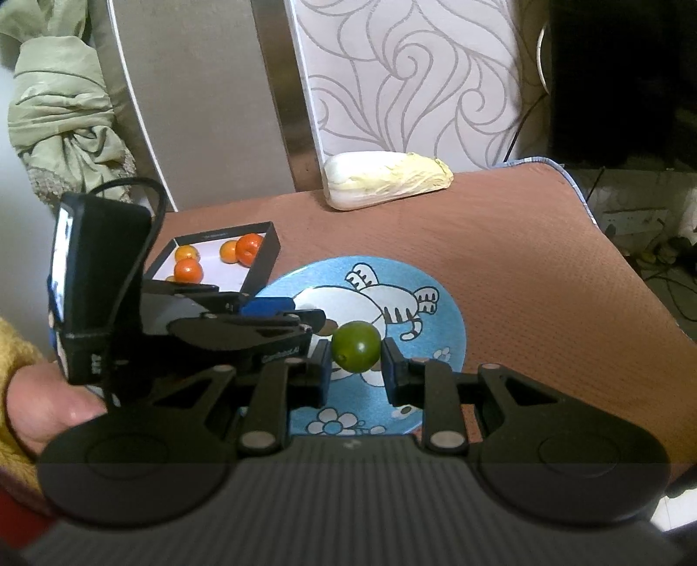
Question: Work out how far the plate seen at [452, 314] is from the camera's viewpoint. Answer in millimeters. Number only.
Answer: 261

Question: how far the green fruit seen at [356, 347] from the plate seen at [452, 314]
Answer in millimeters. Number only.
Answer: 149

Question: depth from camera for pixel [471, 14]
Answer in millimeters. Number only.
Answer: 435

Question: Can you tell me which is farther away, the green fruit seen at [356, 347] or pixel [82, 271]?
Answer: green fruit seen at [356, 347]

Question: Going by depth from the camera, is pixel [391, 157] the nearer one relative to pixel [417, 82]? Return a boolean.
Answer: true

